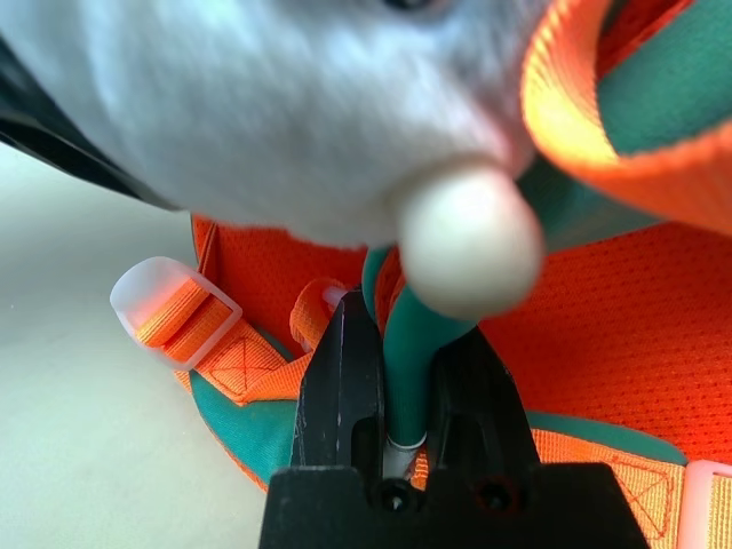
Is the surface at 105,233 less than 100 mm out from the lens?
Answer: No.
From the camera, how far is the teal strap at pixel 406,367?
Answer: Roughly 88 mm.
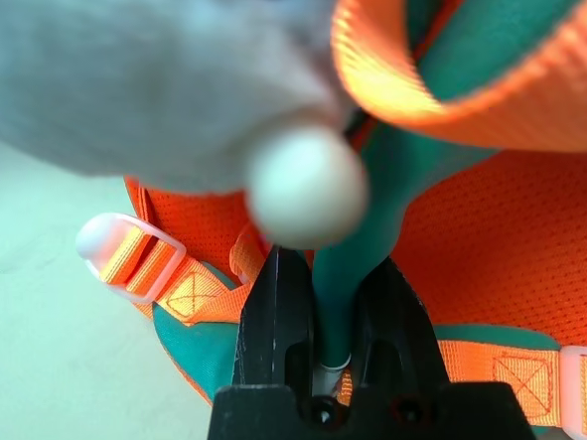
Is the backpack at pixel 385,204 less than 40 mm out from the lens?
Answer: No.
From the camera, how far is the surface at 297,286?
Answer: Roughly 92 mm.
